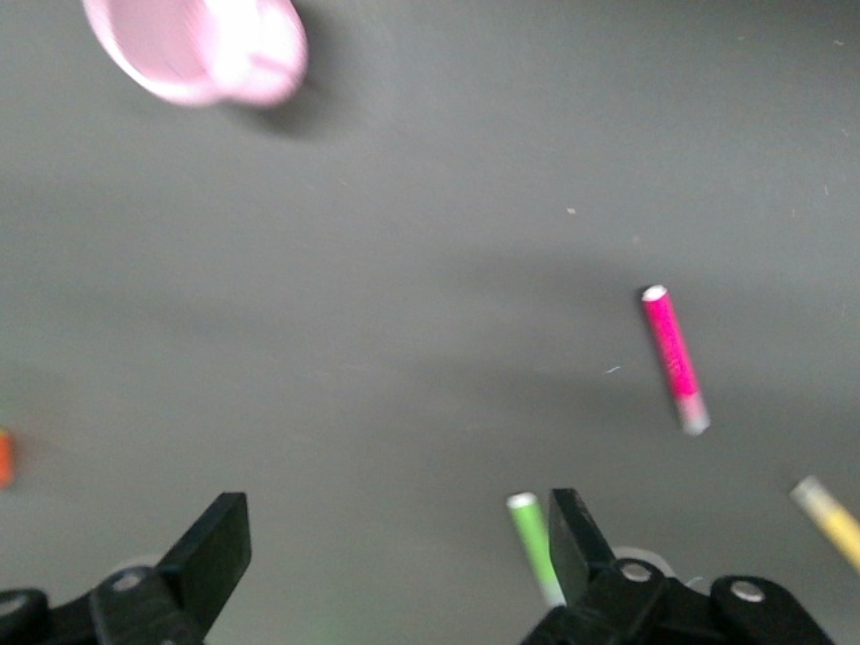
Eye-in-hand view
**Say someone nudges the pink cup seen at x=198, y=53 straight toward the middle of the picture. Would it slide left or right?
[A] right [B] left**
A

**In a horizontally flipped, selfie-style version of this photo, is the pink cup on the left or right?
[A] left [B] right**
B

